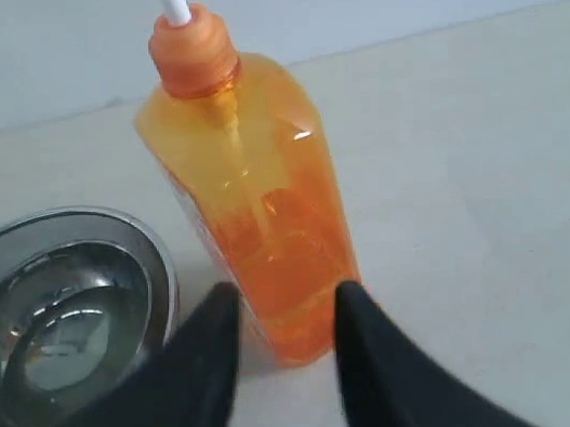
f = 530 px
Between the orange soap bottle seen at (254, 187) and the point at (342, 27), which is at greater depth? point at (342, 27)
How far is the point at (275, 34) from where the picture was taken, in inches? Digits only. 22.7
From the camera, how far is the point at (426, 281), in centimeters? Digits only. 39.0
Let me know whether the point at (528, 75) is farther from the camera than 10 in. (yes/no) Yes
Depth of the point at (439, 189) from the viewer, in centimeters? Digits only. 44.2
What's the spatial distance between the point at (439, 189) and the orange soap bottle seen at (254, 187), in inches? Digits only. 9.7
